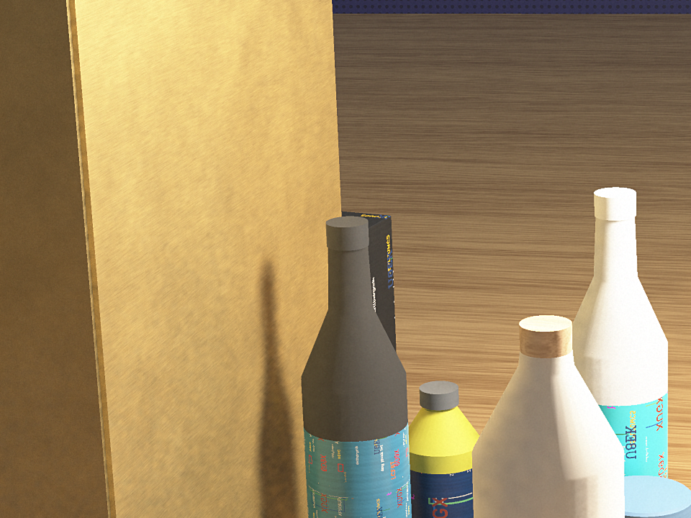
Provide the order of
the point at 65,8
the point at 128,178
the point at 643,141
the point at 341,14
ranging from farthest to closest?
the point at 341,14 → the point at 643,141 → the point at 128,178 → the point at 65,8

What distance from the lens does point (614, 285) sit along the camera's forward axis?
1475 mm

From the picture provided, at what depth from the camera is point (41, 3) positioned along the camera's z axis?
1.14 m

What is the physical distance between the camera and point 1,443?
122.5cm

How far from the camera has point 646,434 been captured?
1489 millimetres

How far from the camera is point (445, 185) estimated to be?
9.005 ft

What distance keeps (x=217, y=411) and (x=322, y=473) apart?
0.374ft

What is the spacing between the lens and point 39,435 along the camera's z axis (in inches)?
47.84

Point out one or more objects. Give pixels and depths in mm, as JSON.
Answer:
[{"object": "bottle", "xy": [441, 455], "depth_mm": 1531}]

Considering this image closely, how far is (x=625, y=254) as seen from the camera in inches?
57.92

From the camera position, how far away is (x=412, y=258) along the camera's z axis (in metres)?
2.41

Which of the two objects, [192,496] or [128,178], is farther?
[192,496]

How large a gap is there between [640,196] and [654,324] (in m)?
1.17

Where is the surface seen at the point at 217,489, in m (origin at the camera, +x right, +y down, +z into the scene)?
(-0.088, 0.157, 1.381)

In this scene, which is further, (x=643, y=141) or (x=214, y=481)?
(x=643, y=141)

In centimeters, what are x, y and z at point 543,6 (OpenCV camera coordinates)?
(39.5, -50.5, 405.2)

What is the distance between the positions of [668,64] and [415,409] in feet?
5.65

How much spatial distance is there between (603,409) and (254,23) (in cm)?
37.9
